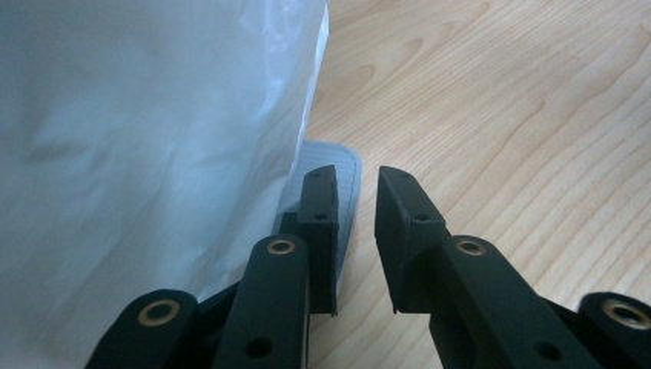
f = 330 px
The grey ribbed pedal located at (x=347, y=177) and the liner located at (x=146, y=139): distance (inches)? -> about 4.0 inches
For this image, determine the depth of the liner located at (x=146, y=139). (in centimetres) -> about 16.5 centimetres
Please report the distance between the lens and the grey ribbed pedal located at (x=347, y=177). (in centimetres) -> about 16.7 centimetres
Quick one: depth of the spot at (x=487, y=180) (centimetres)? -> about 16.5 centimetres
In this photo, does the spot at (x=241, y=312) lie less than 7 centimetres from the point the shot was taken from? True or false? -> true
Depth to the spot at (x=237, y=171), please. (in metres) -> about 0.168 metres
